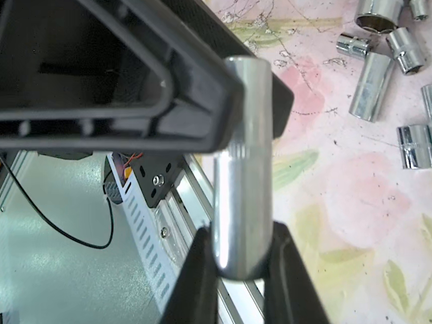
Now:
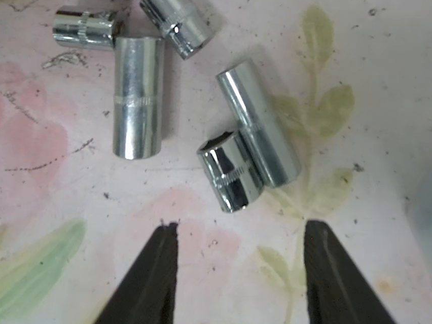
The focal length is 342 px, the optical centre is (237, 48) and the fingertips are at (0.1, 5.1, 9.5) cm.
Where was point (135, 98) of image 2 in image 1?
[365, 83]
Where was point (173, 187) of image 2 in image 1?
[375, 152]
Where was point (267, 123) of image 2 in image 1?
out of view
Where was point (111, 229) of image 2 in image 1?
[331, 163]
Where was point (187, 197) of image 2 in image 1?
[383, 162]
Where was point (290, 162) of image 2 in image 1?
out of view
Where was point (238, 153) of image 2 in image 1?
[420, 136]
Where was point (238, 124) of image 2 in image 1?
[427, 121]
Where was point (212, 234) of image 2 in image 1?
[393, 191]
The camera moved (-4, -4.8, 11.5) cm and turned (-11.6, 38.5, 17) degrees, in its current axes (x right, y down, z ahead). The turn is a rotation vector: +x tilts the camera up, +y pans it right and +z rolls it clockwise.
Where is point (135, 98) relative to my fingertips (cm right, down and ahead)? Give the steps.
In image 1: (365, 83)
Lens distortion: small
Without the rotation = (365, 83) rotated by (11.6, -38.5, -17) degrees = (123, 8)
Disparity in y = 8 − 98 = -90 px
Pixels from centre = 8 − 48 = -40 px
Depth = (focal length × move down − pixels from centre × move ahead) ÷ disparity = (342 × (-4.8) − (-40) × 11.5) ÷ (-90) = (-1641.6 − (-460)) ÷ (-90) = -1181.6 ÷ (-90) = 13.1 cm
Right of the camera = (x − centre x) × depth ÷ focal length = (135 − 237) × 13.1 ÷ 342 = -3.9 cm
Down from the camera = (y − centre y) × depth ÷ focal length = (98 − 48) × 13.1 ÷ 342 = 1.9 cm
Offset = (right, down, depth) − fingertips = (-3.9, 1.9, 13.1) − (0.1, 5.1, 9.5) = (-4.0, -3.2, 3.6) cm
Would closing now pinch that exact spot? no
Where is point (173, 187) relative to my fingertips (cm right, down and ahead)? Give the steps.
In image 1: (375, 152)
Lens distortion: small
Without the rotation = (375, 152) rotated by (11.6, -38.5, -17) degrees = (150, 68)
Disparity in y = 68 − 187 = -119 px
Pixels from centre = 68 − 48 = 20 px
Depth = (focal length × move down − pixels from centre × move ahead) ÷ disparity = (342 × (-4.8) − 20 × 11.5) ÷ (-119) = (-1641.6 − 230) ÷ (-119) = -1871.6 ÷ (-119) = 15.7 cm
Right of the camera ≈ -2.9 cm
Down from the camera ≈ 6.0 cm
Offset = (right, down, depth) − fingertips = (-2.9, 6.0, 15.7) − (0.1, 5.1, 9.5) = (-3.0, 0.9, 6.2) cm
Would closing now pinch that exact spot? no
